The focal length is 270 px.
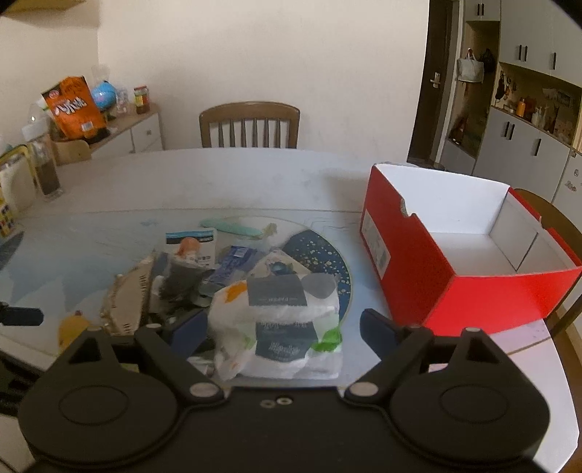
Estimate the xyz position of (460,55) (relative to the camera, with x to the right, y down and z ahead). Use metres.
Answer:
(1.885, -2.092, 1.883)

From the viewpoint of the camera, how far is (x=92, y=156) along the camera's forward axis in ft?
2.214

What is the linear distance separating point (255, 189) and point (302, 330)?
34.6cm

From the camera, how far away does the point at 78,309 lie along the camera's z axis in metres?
0.257

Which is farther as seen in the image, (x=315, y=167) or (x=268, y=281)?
(x=315, y=167)

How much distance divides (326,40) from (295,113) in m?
0.395

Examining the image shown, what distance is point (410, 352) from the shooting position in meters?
0.071

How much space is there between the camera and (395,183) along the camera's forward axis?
0.347 m

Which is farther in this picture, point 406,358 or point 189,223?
point 189,223

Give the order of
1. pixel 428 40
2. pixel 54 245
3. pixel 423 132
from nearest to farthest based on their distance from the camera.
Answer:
pixel 54 245
pixel 428 40
pixel 423 132

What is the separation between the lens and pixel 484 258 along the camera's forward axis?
0.360 m

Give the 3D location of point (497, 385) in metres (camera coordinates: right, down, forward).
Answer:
(0.054, 0.035, 0.047)

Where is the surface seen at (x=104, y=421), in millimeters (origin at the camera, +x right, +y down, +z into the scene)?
(-37, 36, 38)

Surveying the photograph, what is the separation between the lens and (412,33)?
2.882 feet

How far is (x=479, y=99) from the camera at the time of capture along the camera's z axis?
1.908 m

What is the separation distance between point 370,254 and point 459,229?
199mm

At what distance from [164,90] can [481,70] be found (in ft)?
9.730

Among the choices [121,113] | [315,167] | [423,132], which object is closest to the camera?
[315,167]

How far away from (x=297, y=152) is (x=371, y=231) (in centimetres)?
38.1

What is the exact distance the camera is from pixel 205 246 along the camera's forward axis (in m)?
0.341

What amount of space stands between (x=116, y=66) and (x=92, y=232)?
1.181m

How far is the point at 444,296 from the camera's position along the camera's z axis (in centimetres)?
18.7

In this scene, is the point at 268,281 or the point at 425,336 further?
the point at 268,281
